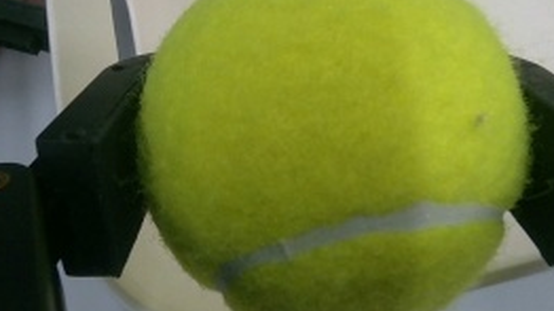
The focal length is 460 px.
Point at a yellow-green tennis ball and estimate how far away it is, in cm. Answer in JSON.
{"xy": [333, 127], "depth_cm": 6.3}
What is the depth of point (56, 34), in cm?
12.2
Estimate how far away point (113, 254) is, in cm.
7.6
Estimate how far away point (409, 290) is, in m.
0.067
